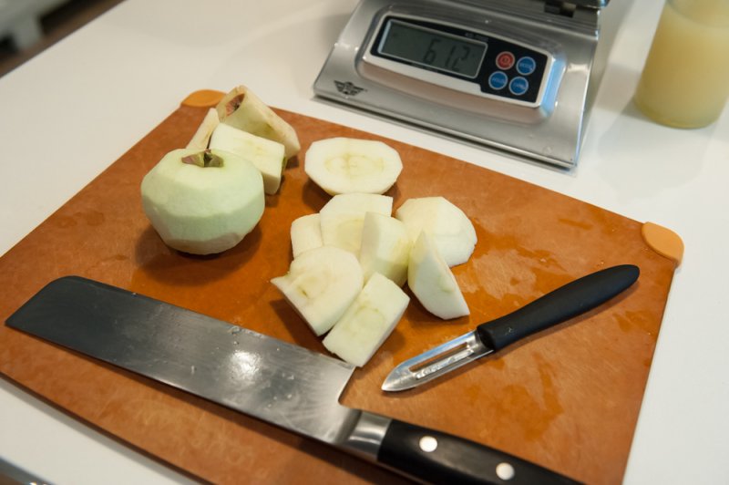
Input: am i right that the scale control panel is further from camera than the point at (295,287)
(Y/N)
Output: Y
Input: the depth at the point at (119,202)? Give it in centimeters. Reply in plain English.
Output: The camera is 55.6 cm from the point at (119,202).
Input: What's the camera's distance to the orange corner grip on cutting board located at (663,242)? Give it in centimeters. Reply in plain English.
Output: It's about 54.0 cm away.
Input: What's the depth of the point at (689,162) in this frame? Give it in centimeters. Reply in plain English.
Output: Roughly 60.8 cm.
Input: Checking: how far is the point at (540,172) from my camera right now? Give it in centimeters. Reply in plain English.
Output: Somewhere near 60.0 cm.
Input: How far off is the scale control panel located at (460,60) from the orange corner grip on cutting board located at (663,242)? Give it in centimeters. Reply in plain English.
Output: Roughly 18.6 cm in a straight line.
